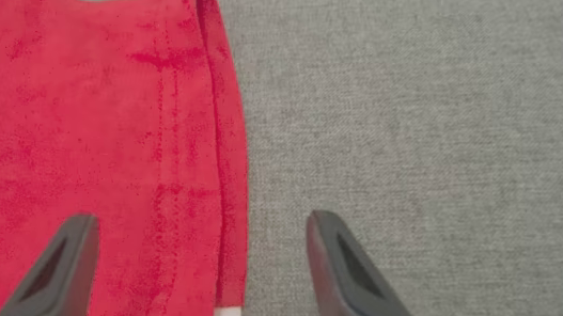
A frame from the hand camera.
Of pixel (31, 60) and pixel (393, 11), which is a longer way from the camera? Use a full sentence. Of pixel (31, 60) and pixel (393, 11), the more remote from the camera is pixel (393, 11).
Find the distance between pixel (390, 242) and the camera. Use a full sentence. The distance from the camera to pixel (390, 242) is 0.145 m.
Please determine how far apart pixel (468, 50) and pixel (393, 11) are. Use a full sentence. As the crow flies, pixel (468, 50) to pixel (393, 11) is 0.034 m.
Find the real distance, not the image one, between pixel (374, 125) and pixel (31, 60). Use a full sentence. The distance separating pixel (374, 125) and pixel (31, 60) is roughly 0.121 m.
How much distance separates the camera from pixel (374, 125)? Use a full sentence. The range from the camera to pixel (374, 125) is 0.172 m.
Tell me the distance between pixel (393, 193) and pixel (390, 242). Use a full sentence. The 3D distance between pixel (393, 193) and pixel (390, 242) comes to 0.017 m.
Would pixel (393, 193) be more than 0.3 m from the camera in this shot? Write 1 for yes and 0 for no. 0
